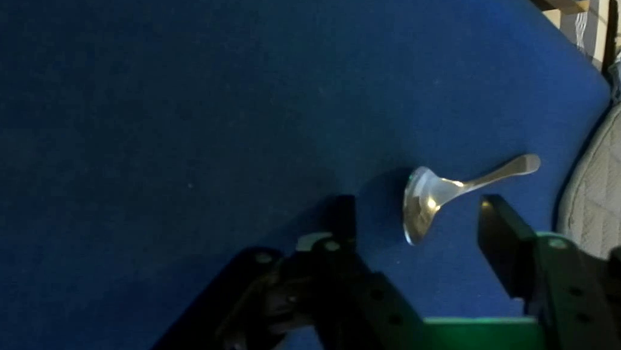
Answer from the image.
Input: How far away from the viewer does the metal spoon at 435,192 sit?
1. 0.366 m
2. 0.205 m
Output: 2.
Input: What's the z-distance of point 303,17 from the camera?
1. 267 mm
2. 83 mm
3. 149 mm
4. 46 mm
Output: 3.
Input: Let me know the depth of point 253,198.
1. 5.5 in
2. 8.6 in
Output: 1.
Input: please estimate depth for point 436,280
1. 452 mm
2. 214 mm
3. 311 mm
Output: 2.
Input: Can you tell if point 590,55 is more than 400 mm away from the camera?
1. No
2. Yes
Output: 2.
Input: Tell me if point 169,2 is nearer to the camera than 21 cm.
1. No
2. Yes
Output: 2.
